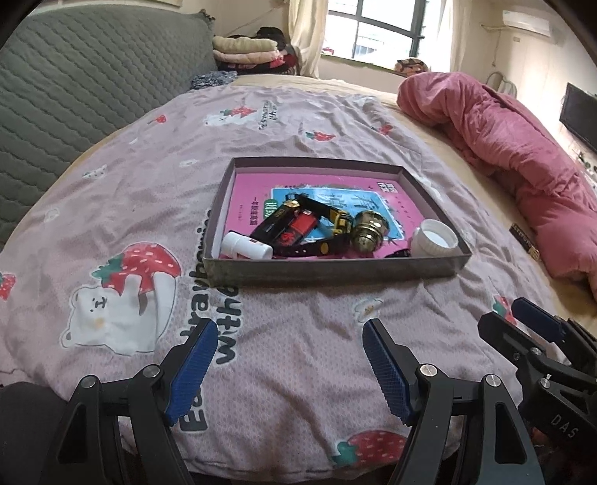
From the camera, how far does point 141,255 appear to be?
0.232m

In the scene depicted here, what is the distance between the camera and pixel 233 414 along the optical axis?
0.468ft

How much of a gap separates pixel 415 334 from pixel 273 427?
0.160 metres

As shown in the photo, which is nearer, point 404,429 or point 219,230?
point 404,429

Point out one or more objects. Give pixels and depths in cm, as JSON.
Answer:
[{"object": "pink strawberry-print quilt", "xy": [296, 341], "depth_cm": 19.4}, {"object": "shallow grey cardboard tray", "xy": [328, 270], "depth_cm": 22.2}]

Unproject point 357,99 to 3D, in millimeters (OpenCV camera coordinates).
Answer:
(241, -588, 838)

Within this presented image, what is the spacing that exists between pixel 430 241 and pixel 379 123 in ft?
1.887

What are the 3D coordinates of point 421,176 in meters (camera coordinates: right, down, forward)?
(0.274, -0.151, 0.472)

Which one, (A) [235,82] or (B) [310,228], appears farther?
(A) [235,82]

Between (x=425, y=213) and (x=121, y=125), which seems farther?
(x=121, y=125)

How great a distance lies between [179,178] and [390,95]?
1597 millimetres

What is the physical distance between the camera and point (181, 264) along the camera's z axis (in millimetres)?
235

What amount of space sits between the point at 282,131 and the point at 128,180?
0.354 meters

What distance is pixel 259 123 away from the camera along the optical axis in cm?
56.1

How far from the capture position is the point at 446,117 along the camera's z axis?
2.411 ft

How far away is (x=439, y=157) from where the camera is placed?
0.607 m

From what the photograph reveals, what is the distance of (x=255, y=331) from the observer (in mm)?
195

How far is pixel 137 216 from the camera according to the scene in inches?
10.81
